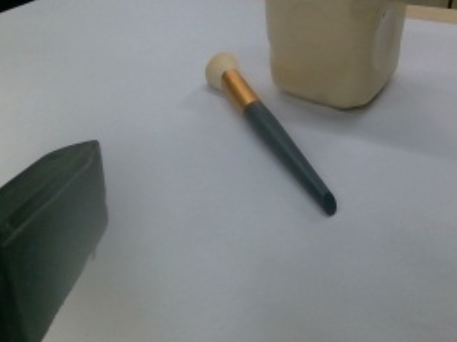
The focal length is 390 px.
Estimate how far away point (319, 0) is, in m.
0.23
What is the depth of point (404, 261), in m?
0.18
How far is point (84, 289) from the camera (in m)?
0.18
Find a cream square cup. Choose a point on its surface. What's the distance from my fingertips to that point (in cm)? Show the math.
Where the fingertips would meet: pixel (283, 158), depth: about 11.2 cm
Cream square cup: pixel (339, 9), depth: about 22.9 cm
Forward = object depth - fingertip depth = 22.9 - 11.2 = 11.7 cm
Right of the fingertips: about 4.3 cm
Down from the fingertips: about -8.0 cm
Total distance = sqrt(forward^2 + right^2 + down^2) = sqrt(11.7^2 + 4.3^2 + (-8.0)^2) = 14.8 cm
